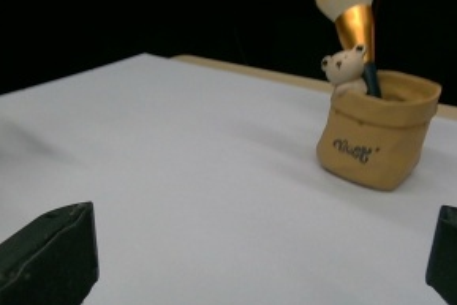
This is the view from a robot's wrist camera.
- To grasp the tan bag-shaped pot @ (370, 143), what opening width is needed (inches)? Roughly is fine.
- ~3 in
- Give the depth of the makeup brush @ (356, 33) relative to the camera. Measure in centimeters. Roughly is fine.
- ~28 cm
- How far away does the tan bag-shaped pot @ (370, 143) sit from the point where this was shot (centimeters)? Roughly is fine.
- ~26 cm
